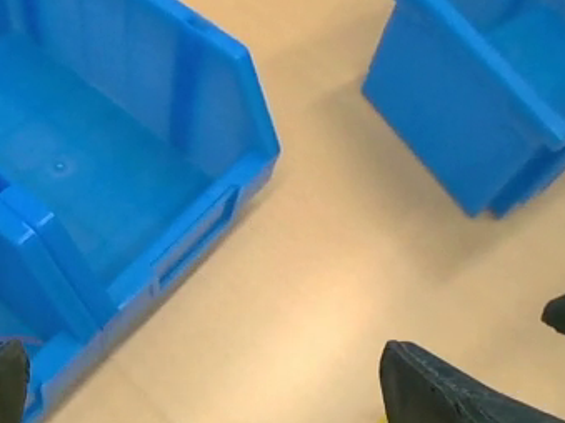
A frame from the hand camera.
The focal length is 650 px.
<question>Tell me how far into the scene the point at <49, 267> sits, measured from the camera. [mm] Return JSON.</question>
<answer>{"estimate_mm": 284}</answer>
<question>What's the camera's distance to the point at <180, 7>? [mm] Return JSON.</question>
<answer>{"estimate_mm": 361}</answer>
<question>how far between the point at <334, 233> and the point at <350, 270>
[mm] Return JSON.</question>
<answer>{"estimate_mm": 28}</answer>
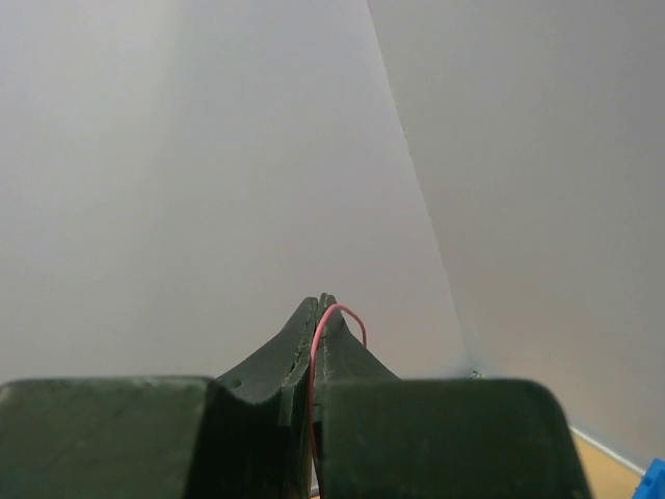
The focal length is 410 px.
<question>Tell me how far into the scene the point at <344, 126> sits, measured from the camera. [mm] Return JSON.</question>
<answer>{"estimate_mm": 681}</answer>
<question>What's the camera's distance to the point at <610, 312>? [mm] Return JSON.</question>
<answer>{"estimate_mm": 511}</answer>
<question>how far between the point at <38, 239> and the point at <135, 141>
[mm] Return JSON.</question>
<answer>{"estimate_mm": 180}</answer>
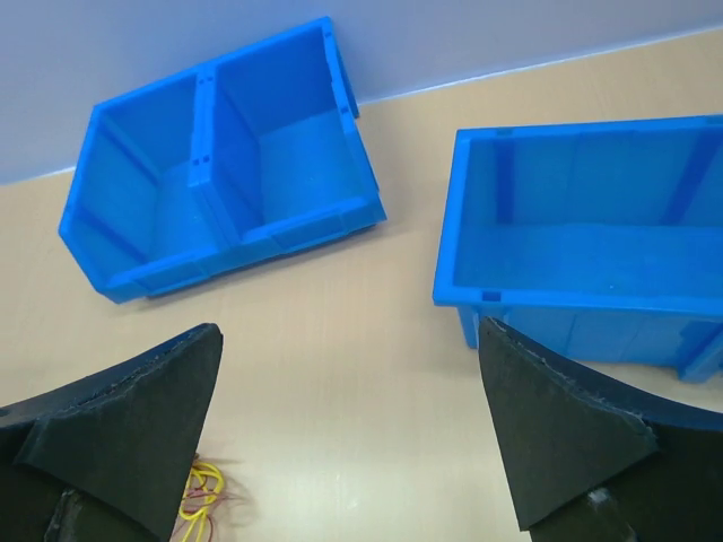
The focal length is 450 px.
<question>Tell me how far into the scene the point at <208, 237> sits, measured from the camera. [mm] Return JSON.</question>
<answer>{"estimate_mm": 521}</answer>
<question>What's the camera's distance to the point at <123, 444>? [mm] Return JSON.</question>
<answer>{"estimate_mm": 90}</answer>
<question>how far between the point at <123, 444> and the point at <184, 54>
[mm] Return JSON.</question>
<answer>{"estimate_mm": 563}</answer>
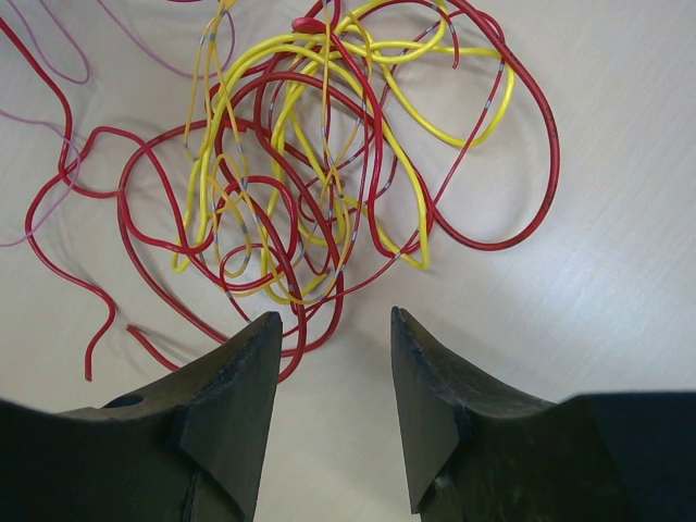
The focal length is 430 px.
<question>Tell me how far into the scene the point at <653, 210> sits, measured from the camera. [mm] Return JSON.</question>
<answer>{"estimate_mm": 174}</answer>
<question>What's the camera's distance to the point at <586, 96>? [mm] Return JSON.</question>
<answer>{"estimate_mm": 175}</answer>
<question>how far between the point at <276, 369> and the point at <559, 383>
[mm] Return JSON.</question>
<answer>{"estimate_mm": 126}</answer>
